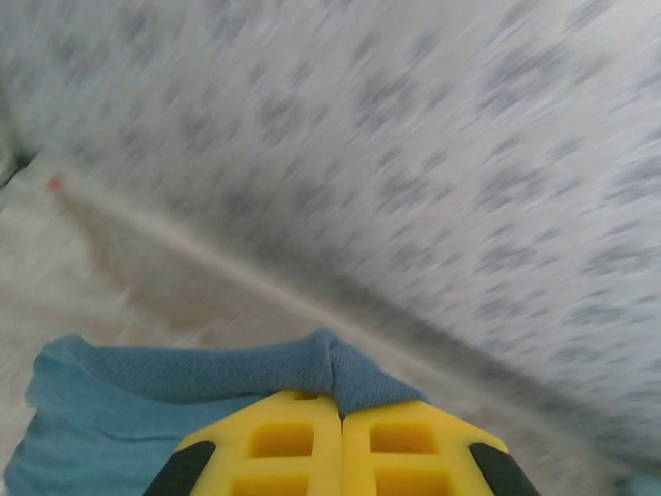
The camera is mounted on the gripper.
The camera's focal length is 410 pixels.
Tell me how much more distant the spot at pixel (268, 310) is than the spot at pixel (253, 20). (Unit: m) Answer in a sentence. The offset in depth of the spot at pixel (268, 310) relative to the spot at pixel (253, 20) is 0.235 m.
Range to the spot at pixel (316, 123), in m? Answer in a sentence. The spot at pixel (316, 123) sits 0.311 m from the camera.
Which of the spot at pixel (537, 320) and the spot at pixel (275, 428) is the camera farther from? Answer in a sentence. In this photo, of the spot at pixel (537, 320) and the spot at pixel (275, 428), the more distant one is the spot at pixel (537, 320).
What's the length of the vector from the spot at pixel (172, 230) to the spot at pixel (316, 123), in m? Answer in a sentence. The direct distance between the spot at pixel (172, 230) and the spot at pixel (316, 123) works out to 0.261 m.
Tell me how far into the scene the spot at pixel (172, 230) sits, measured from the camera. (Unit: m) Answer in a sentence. The spot at pixel (172, 230) appears at a camera distance of 0.484 m.
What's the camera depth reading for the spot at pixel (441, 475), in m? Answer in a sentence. The spot at pixel (441, 475) has a depth from the camera of 0.058 m.
